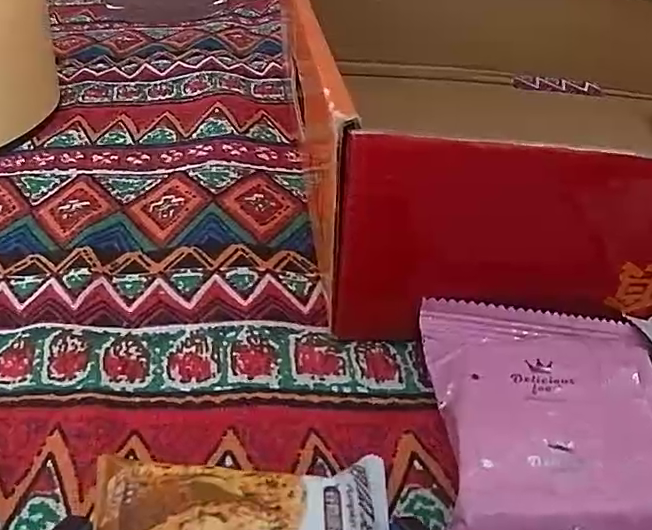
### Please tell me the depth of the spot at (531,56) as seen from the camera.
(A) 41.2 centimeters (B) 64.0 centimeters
A

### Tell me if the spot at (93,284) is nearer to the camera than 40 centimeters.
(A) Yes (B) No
A

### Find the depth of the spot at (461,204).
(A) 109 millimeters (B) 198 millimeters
B

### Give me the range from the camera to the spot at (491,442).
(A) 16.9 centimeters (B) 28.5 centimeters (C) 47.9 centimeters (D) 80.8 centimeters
A

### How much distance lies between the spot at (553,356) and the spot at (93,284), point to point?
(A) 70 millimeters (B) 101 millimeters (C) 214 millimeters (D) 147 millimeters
D

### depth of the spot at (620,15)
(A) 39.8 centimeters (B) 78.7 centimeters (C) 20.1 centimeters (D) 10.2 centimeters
A

